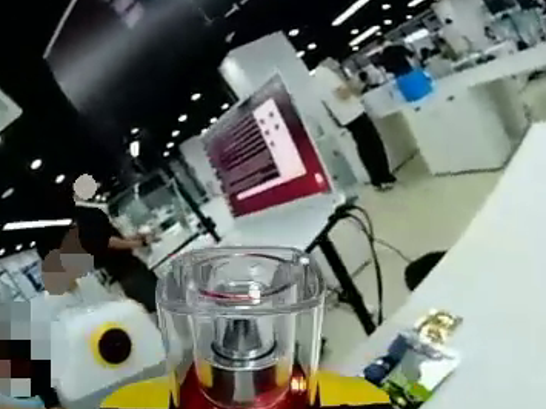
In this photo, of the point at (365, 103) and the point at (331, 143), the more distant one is the point at (331, 143).
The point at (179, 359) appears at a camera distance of 79 mm.
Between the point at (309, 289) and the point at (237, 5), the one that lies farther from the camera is the point at (237, 5).
